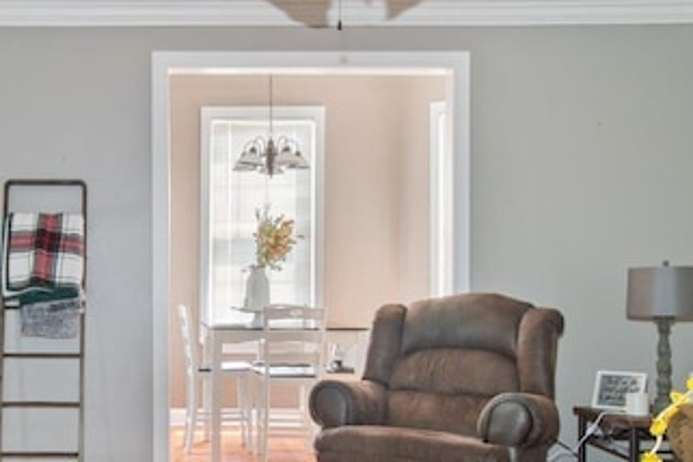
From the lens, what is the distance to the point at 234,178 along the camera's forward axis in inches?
291

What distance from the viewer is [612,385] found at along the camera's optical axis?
4861mm

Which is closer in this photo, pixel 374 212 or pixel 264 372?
pixel 264 372

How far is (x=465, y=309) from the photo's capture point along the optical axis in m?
4.66

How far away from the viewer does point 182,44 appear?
5.02 m

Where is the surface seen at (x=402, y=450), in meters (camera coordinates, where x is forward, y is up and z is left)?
(3.99, -0.95, -0.24)

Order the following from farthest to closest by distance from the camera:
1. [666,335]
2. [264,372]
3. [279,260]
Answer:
[279,260], [264,372], [666,335]

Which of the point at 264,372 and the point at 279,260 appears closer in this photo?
the point at 264,372

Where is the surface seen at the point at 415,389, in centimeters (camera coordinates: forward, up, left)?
(459, -79, -34)

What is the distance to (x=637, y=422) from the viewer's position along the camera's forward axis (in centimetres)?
426

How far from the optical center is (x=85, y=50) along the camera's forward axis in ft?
16.3

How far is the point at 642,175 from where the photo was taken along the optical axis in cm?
521

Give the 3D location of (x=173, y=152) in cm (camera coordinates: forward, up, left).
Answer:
(737, 63, 139)

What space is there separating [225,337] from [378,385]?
1526mm

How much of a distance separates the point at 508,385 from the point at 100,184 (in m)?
2.37

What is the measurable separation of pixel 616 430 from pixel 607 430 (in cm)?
6

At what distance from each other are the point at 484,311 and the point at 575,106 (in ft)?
4.41

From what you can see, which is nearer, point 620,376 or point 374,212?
point 620,376

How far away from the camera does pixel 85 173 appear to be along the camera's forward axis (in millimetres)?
4915

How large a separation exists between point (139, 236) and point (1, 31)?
1345 millimetres

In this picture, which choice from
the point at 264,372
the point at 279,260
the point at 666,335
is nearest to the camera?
the point at 666,335

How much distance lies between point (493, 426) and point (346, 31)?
2.35 meters

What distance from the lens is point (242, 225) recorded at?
7362mm
